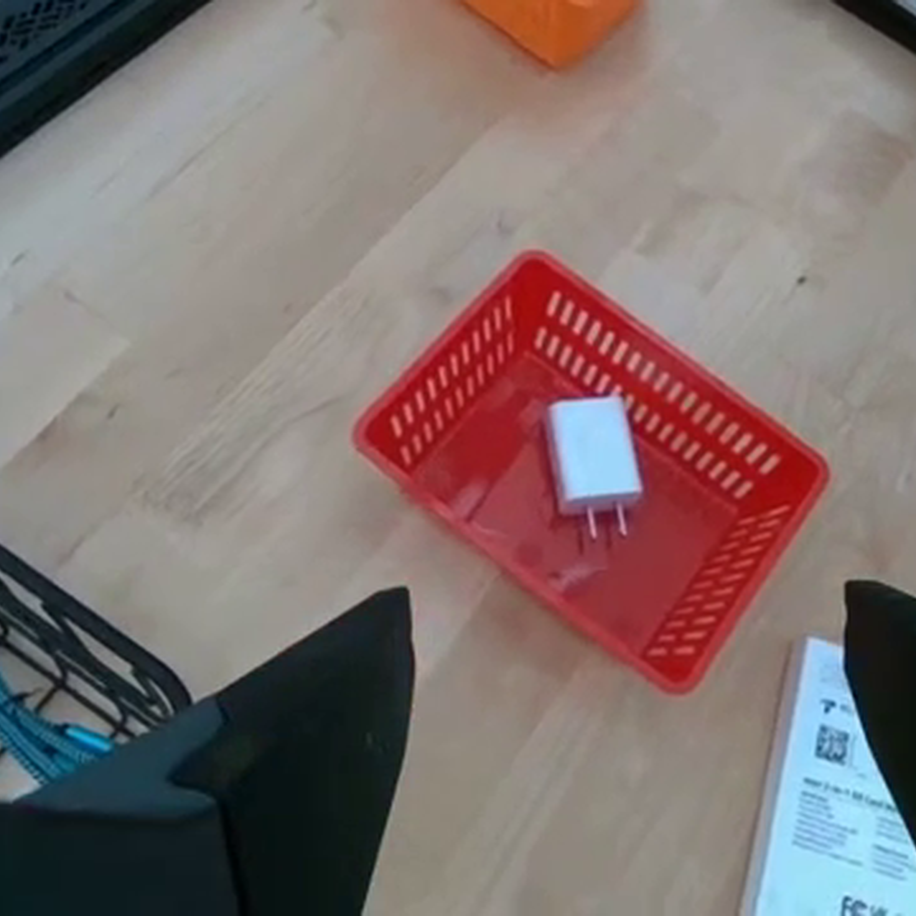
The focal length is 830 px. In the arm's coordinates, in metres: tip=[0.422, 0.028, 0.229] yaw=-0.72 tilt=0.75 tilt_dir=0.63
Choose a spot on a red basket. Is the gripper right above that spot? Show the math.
Red basket: at (489, 418)
Where the gripper would land: (459, 731)
Offset right in the picture ~ 0.009 m
Offset up in the picture ~ 0.133 m
Picture right, in the arm's axes = (cos(yaw), sin(yaw)) = (cos(-0.72), sin(-0.72)) = (0.752, -0.659)
Picture up, in the arm's axes = (-sin(yaw), cos(yaw)) = (0.659, 0.752)
Move = offset right * picture right + offset up * picture up = 0.009 * (0.752, -0.659) + 0.133 * (0.659, 0.752) = (0.094, 0.094) m
Target = tip + move = (0.422, 0.028) + (0.094, 0.094) = (0.516, 0.122) m
Length of the move = sqrt(0.094**2 + 0.094**2) = 0.133 m
Lined up (within 0.02 m)? 0.133 >= 0.02, so no
